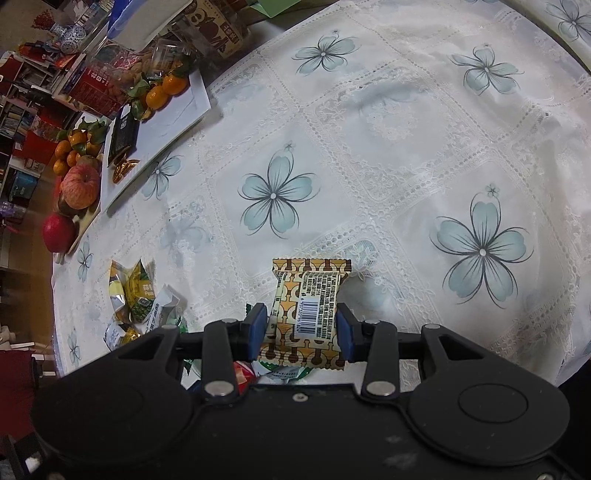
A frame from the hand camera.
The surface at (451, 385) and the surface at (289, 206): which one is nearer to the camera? surface at (451, 385)
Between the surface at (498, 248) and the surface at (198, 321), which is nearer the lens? surface at (498, 248)
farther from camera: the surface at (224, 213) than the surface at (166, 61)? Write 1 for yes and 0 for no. 0
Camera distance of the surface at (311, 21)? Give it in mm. 277
